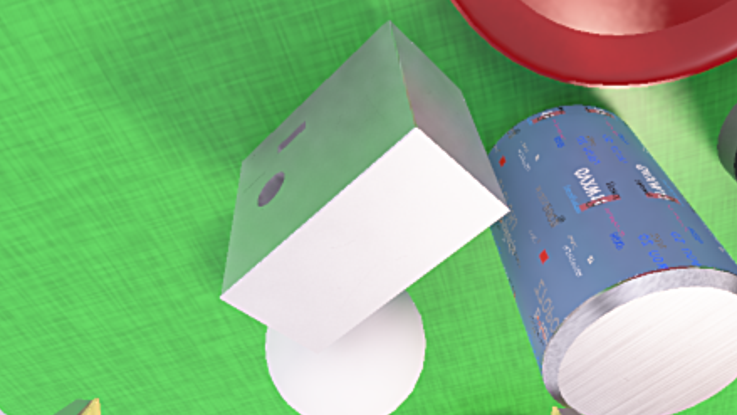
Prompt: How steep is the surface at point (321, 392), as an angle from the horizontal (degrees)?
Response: 23

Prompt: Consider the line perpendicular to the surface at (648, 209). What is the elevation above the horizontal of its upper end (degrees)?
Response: 0

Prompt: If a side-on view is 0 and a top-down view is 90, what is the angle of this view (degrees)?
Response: 53

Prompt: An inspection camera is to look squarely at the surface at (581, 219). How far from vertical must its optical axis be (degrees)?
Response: 90

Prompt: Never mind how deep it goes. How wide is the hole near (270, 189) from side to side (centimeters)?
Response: 1.5

